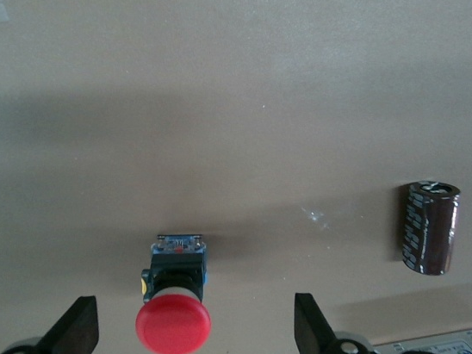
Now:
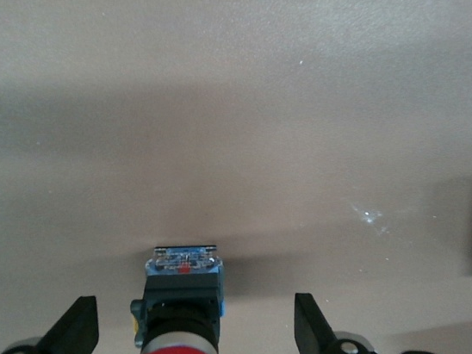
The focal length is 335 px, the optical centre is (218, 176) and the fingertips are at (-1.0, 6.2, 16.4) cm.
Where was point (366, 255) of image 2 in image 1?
[312, 244]
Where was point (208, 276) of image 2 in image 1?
[196, 254]
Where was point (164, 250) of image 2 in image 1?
[164, 237]
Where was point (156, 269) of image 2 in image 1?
[158, 250]
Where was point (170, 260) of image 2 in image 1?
[168, 244]
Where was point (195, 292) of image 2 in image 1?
[186, 265]
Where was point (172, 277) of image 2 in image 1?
[170, 255]
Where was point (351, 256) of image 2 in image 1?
[302, 244]
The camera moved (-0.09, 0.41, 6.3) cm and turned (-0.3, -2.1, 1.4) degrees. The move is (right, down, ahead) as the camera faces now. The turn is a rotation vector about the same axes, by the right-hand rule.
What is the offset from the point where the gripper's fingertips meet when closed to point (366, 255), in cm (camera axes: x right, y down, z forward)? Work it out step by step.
In image 1: (312, 244)
Lens distortion: small
With the camera's turn undone = (312, 244) rotated by (0.3, 2.1, -1.4) degrees = (327, 240)
Disparity in x = 327 - 366 = -39 px
Pixels from centre = 327 - 218 = 109 px
Depth = (focal length * move right - pixels from centre * move ahead) / disparity = (335 * (-0.09) - 109 * 6.3) / (-39) = (-30.15 - 686.7) / (-39) = -716.85 / (-39) = 18.4 cm
Right of the camera = (x - centre x) * depth / focal length = (366 - 218) * 18.4 / 335 = 8.1 cm
Down from the camera = (y - centre y) * depth / focal length = (255 - 176) * 18.4 / 335 = 4.3 cm
From the fingertips = (right, down, depth) - fingertips = (8.1, 4.3, 18.4) - (-1.0, 6.2, 16.4) = (9.1, -1.9, 2.0) cm
Would closing now pinch that exact spot? no
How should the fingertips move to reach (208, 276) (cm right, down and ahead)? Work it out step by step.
In image 1: (196, 254)
Lens distortion: small
With the camera's turn undone = (196, 254) rotated by (0.3, 2.1, -1.4) degrees = (210, 252)
Disparity in y = 252 - 276 = -24 px
Pixels from centre = 252 - 176 = 76 px
Depth = (focal length * move down - pixels from centre * move ahead) / disparity = (335 * 0.41 - 76 * 6.3) / (-24) = (137.35 - 478.8) / (-24) = -341.45 / (-24) = 14.2 cm
Right of the camera = (x - centre x) * depth / focal length = (208 - 218) * 14.2 / 335 = -0.4 cm
Down from the camera = (y - centre y) * depth / focal length = (276 - 176) * 14.2 / 335 = 4.2 cm
From the fingertips = (right, down, depth) - fingertips = (-0.4, 4.2, 14.2) - (-1.0, 6.2, 16.4) = (0.6, -2.0, -2.2) cm
Would closing now pinch that exact spot? no
